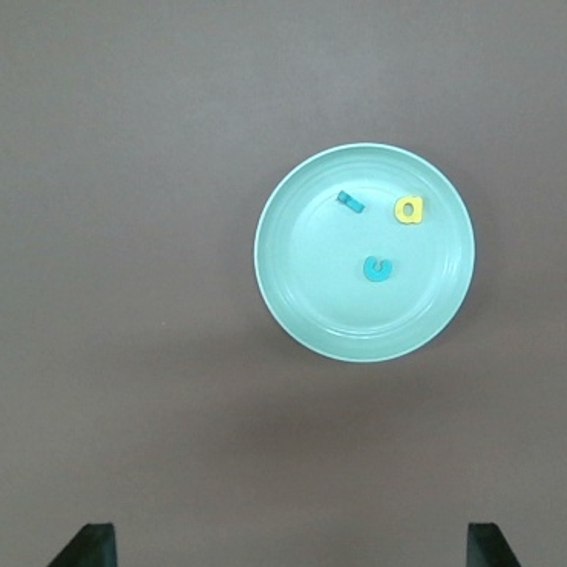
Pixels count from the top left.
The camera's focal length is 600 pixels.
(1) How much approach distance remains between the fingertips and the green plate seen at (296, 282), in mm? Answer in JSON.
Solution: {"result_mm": 393}
